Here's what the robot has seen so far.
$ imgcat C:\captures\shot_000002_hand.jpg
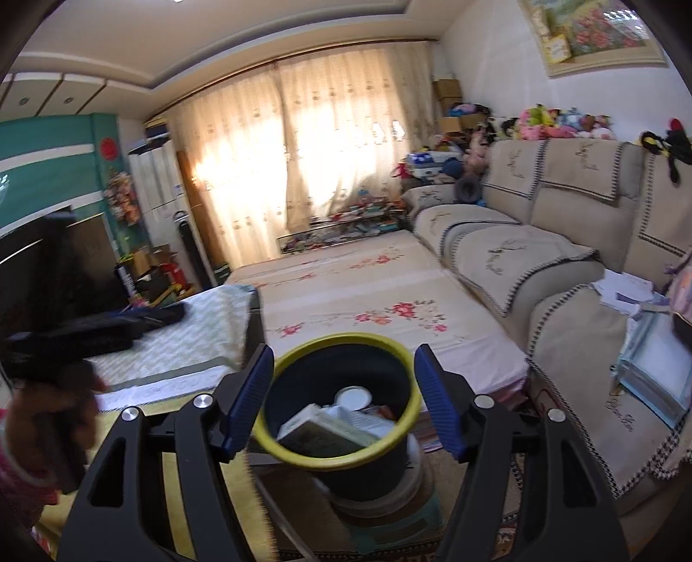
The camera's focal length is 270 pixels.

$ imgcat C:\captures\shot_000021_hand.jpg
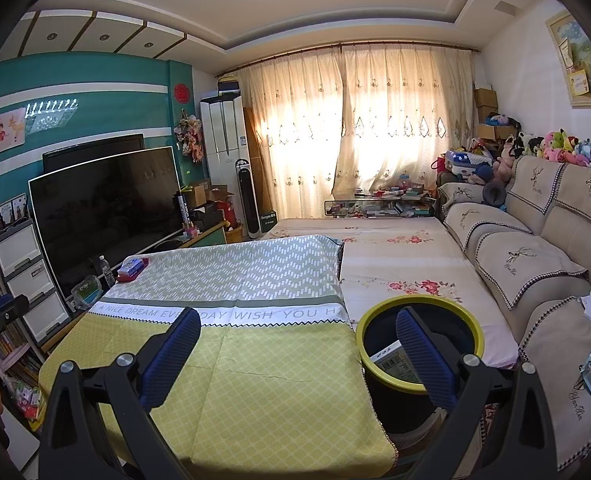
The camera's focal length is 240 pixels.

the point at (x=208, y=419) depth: 7.9 inches
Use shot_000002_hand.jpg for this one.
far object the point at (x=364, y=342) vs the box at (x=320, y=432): the point at (x=364, y=342)
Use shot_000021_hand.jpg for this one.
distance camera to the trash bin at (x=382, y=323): 16.9 inches
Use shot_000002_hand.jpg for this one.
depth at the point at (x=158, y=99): 73.6 inches
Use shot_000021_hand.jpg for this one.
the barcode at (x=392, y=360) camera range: 12.7 inches
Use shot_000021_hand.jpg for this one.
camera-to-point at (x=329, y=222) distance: 101.3 inches
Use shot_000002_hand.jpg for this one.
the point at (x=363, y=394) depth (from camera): 16.3 inches
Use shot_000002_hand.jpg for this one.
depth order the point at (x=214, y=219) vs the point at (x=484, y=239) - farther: the point at (x=214, y=219)
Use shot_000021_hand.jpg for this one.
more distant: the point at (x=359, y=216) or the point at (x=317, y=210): the point at (x=317, y=210)
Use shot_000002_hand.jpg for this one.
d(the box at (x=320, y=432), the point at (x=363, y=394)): 5.7 inches
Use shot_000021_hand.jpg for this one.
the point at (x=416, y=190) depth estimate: 94.8 inches
